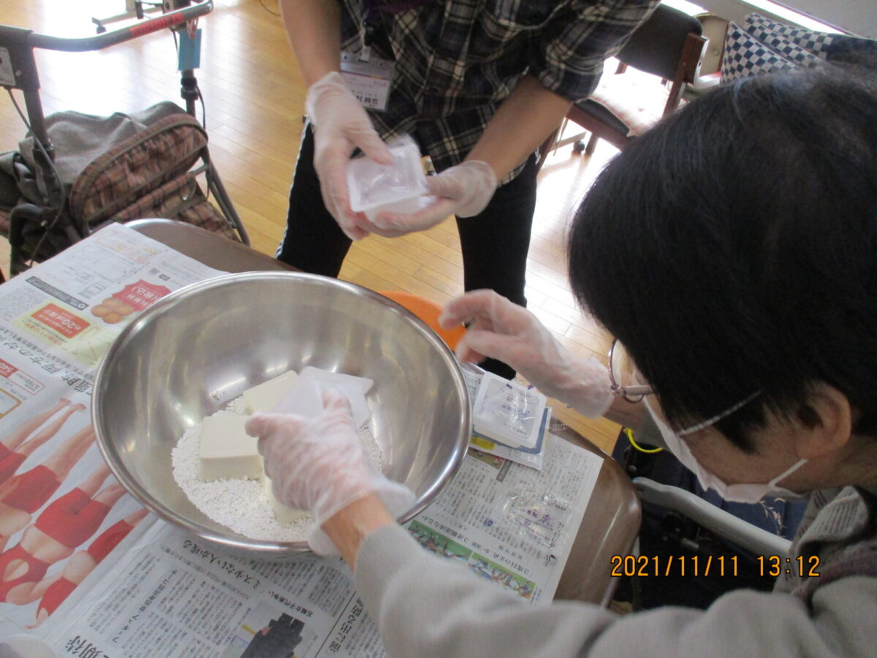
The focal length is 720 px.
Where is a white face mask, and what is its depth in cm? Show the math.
Location: (714, 479)
Endpoints: (645, 404), (798, 497)
Apparent size = sqrt((798 - 645)**2 + (497 - 404)**2) = 179 px
Actual size ~ 13.4 cm
Depth = focal length * actual size / apparent size = 720 * 13.4 / 179 = 53.9 cm
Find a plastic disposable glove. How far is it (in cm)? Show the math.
Location: (528, 350)
Endpoints: (449, 303), (610, 403)
Apparent size = sqrt((610 - 449)**2 + (403 - 303)**2) = 190 px
Actual size ~ 18.2 cm
Depth = focal length * actual size / apparent size = 720 * 18.2 / 190 = 69.0 cm
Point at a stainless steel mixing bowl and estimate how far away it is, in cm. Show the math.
Location: (258, 351)
Endpoints: (95, 387), (460, 374)
Apparent size = sqrt((460 - 95)**2 + (387 - 374)**2) = 365 px
Actual size ~ 35.2 cm
Depth = focal length * actual size / apparent size = 720 * 35.2 / 365 = 69.4 cm
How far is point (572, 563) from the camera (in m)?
0.593
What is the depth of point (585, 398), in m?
0.686
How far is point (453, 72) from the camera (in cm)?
72.7
